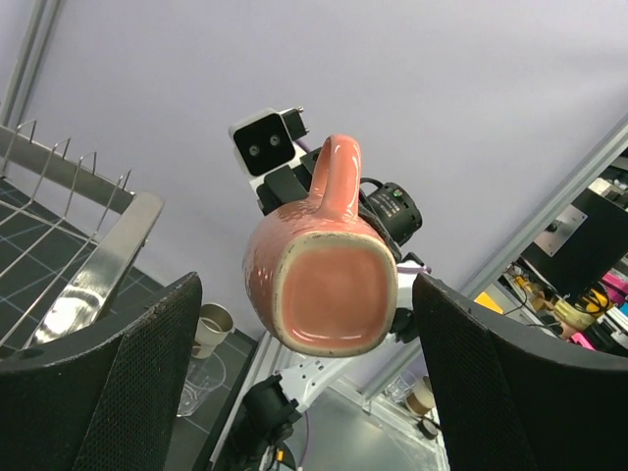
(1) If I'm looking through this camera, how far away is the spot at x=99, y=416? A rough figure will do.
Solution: It's about 3 inches away.
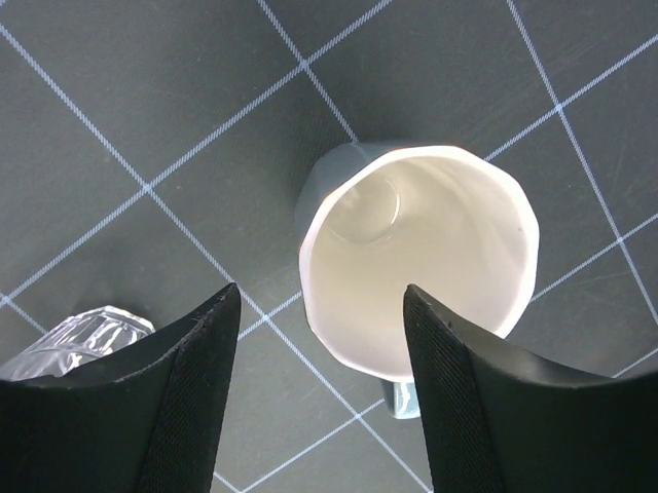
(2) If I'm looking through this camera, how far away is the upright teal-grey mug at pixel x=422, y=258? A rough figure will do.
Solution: It's about 8 inches away.
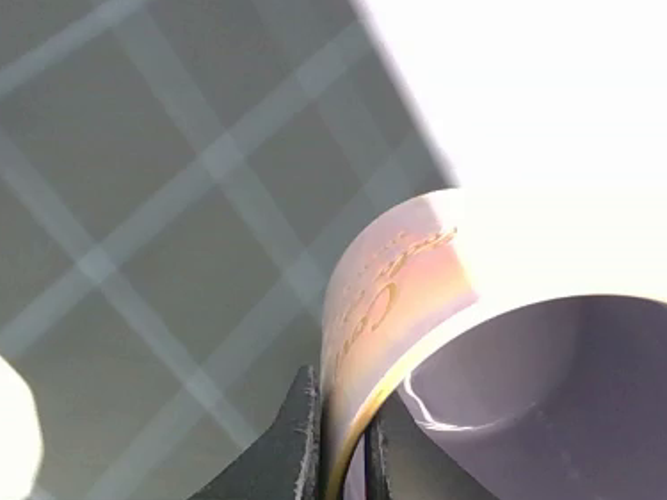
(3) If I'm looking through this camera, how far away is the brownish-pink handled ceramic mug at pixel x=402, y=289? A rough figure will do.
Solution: It's about 5 inches away.
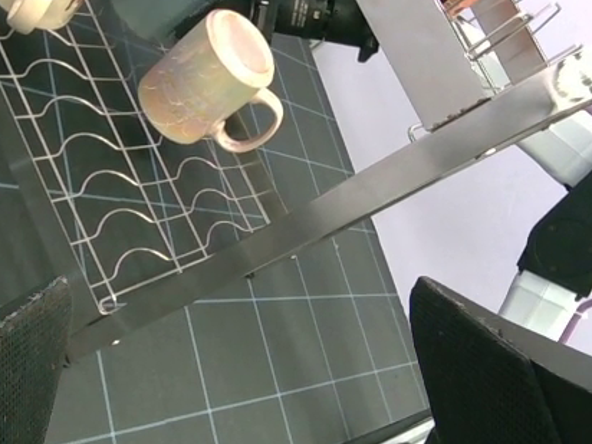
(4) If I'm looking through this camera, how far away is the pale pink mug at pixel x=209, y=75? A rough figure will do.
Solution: It's about 20 inches away.
